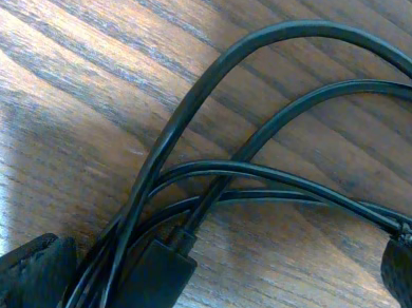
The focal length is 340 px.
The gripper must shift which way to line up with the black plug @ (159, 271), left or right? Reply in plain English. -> Looks like left.
